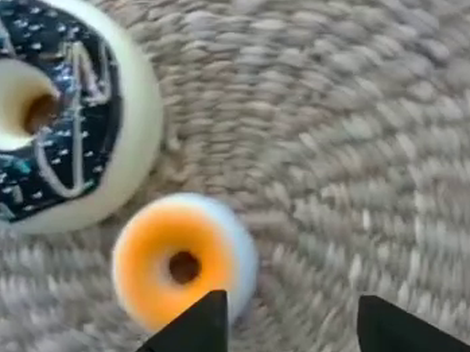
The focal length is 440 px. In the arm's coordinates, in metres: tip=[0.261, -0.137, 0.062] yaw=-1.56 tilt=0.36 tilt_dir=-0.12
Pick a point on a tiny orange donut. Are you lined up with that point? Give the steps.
Tiny orange donut: at (178, 263)
Going straight down, the gripper lands at: (278, 287)
Gap right in the image ≈ -0.037 m
Gap up in the image ≈ 0.010 m
Image right, in the arm's axes = (cos(yaw), sin(yaw)) = (cos(-1.56), sin(-1.56)) = (0.011, -1.000)
Image up, in the arm's axes = (-sin(yaw), cos(yaw)) = (1.000, 0.011)
Move = gap right × image right + gap up × image up = -0.037 × (0.011, -1.000) + 0.010 × (1.000, 0.011) = (0.010, 0.037) m
Goal = tip + move = (0.261, -0.137) + (0.010, 0.037) = (0.271, -0.100) m
Length of the move = √(0.010² + 0.037²) = 0.038 m
Lined up (within 0.02 m)? 0.038 ≥ 0.02, so no
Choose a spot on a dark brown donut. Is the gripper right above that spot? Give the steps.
Dark brown donut: at (27, 108)
Going straight down, the gripper lands at: (278, 287)
Gap right in the image ≈ -0.089 m
Gap up in the image ≈ 0.065 m
Image right, in the arm's axes = (cos(yaw), sin(yaw)) = (cos(-1.56), sin(-1.56)) = (0.011, -1.000)
Image up, in the arm's axes = (-sin(yaw), cos(yaw)) = (1.000, 0.011)
Move = gap right × image right + gap up × image up = -0.089 × (0.011, -1.000) + 0.065 × (1.000, 0.011) = (0.064, 0.090) m
Goal = tip + move = (0.261, -0.137) + (0.064, 0.090) = (0.325, -0.047) m
Length of the move = √(0.064² + 0.090²) = 0.110 m
Lined up (within 0.02 m)? 0.110 ≥ 0.02, so no
